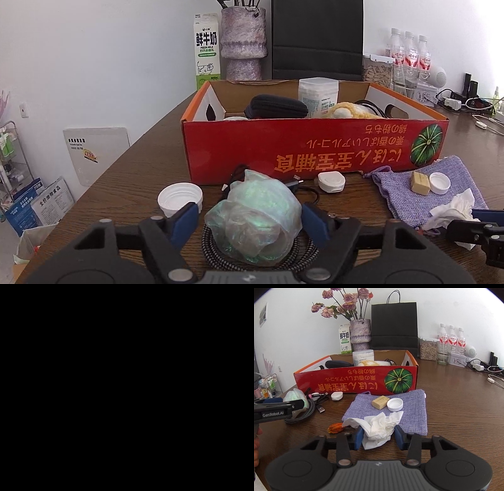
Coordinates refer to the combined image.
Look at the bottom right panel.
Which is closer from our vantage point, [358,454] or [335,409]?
[358,454]

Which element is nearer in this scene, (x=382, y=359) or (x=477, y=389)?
(x=477, y=389)

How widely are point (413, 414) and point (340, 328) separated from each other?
0.716m

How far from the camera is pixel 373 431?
0.447 feet

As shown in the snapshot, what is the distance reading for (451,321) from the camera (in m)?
0.483

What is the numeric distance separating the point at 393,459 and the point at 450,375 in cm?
38.3

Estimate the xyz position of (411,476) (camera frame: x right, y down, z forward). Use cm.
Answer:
(1.5, 3.5, 4.4)

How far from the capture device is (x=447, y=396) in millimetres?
257

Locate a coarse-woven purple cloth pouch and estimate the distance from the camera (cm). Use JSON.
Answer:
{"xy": [411, 413], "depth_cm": 19.7}

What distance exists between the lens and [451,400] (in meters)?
0.238

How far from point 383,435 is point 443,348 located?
57.8cm

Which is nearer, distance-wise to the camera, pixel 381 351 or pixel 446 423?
pixel 446 423

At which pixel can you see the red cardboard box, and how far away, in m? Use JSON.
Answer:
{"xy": [355, 383], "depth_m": 0.257}

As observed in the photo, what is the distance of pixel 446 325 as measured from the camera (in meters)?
0.502

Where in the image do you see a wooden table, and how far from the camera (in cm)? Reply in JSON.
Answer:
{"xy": [457, 405], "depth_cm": 22.1}

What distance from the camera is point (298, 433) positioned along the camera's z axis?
0.580ft

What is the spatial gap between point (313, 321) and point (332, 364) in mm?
808

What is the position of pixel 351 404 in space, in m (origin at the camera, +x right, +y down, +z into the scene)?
(-0.054, 0.007, 0.227)

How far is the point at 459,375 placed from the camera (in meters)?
0.387

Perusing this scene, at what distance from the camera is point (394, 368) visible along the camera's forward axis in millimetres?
227
